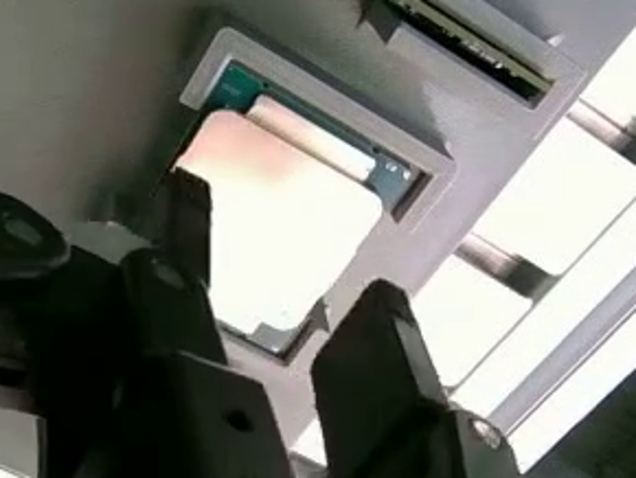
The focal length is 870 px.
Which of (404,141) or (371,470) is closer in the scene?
(371,470)

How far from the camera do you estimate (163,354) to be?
0.318 feet

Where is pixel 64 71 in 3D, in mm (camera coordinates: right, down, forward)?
(-53, -35, 182)

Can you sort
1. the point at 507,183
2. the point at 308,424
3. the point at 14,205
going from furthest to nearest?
the point at 308,424
the point at 507,183
the point at 14,205

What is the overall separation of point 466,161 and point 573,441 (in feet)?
4.067

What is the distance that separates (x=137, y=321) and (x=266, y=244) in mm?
85

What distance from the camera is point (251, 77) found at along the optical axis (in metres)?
0.175

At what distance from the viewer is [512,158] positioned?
20.2 centimetres

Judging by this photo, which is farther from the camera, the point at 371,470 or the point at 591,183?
the point at 591,183

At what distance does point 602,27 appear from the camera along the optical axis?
0.627 ft

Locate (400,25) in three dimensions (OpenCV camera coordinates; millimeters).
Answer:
(14, -37, 162)

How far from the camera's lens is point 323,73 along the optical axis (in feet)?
0.607

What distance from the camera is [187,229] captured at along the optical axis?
137mm

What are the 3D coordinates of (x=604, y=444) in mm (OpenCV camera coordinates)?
(426, 310, 1346)

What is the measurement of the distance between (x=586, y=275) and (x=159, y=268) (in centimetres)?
14.0

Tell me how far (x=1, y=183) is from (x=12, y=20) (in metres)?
0.036

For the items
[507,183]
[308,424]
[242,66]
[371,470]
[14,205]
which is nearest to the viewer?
[14,205]

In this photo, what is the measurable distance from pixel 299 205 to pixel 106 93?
4.8 centimetres

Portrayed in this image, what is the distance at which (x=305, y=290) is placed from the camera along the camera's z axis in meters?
0.194

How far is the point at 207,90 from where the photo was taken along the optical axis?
17.5 cm

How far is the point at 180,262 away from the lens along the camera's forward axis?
12.4 cm

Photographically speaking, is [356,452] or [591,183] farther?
[591,183]

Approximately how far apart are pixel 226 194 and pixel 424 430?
7.4 cm
